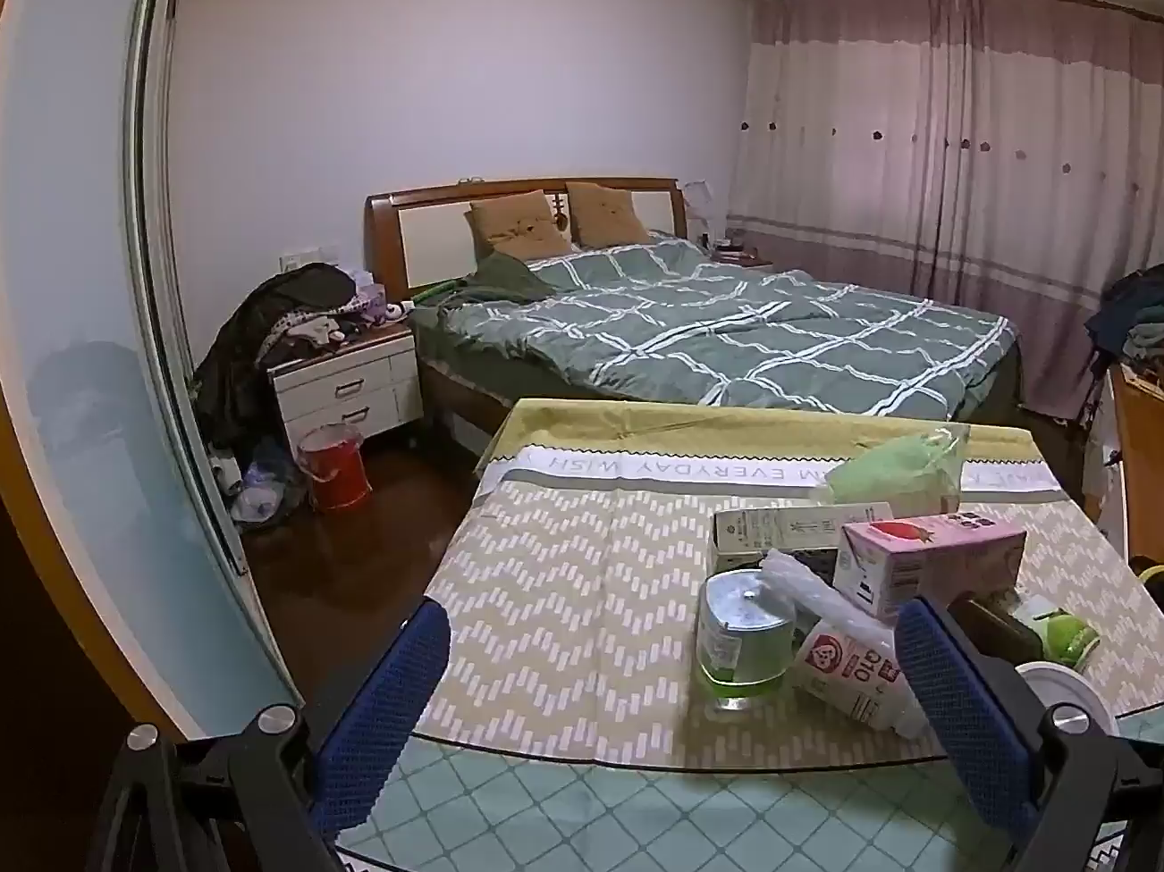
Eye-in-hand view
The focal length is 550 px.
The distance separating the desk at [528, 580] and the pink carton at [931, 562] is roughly 10.8 inches.
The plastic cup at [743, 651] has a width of 2.0 inches.
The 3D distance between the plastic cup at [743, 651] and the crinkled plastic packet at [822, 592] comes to 2.0 inches.
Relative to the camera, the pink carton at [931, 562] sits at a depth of 10.7 inches.
